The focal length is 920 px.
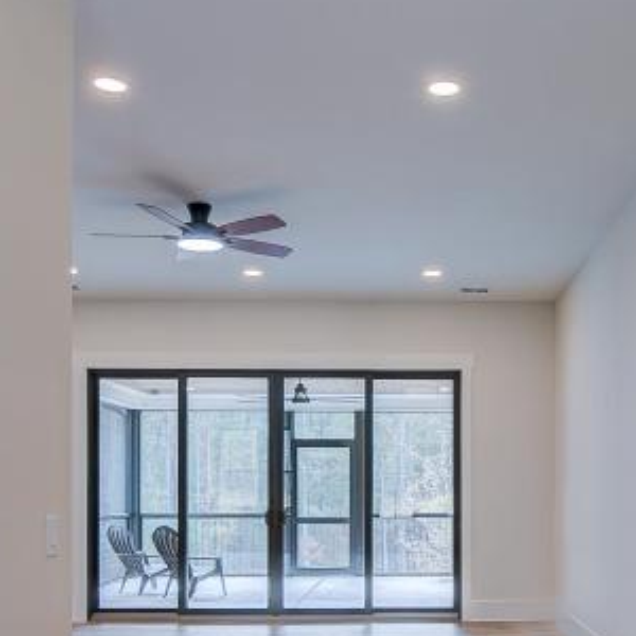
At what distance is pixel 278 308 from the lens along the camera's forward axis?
828 cm

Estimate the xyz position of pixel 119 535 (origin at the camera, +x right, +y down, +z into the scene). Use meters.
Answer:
(-1.74, 1.94, 8.25)

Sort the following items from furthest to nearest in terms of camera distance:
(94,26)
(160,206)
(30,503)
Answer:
(160,206), (94,26), (30,503)

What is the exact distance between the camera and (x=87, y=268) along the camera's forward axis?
24.0 feet

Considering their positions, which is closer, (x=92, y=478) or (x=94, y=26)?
(x=94, y=26)

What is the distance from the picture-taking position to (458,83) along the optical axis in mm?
3908

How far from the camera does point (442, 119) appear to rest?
4.28 meters

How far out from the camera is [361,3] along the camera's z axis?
11.0ft

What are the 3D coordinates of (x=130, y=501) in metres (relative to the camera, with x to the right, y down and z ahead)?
(-1.65, 1.64, 8.30)

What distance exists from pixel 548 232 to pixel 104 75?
2.98 m

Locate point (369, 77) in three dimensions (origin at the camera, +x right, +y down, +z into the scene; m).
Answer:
(0.23, -0.95, 3.90)

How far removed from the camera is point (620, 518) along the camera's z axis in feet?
16.9

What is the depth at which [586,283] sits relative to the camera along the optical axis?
21.4 feet

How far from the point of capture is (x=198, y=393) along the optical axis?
830 centimetres

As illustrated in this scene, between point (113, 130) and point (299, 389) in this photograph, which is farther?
point (299, 389)

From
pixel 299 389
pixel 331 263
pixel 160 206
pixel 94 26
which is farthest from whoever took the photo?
pixel 299 389

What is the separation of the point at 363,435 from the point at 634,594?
363cm

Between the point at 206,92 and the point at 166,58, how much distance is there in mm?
310

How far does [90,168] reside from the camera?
16.9 ft

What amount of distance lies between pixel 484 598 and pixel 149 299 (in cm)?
390

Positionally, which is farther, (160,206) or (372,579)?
(372,579)

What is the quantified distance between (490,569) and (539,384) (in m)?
1.68

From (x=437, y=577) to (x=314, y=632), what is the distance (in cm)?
137
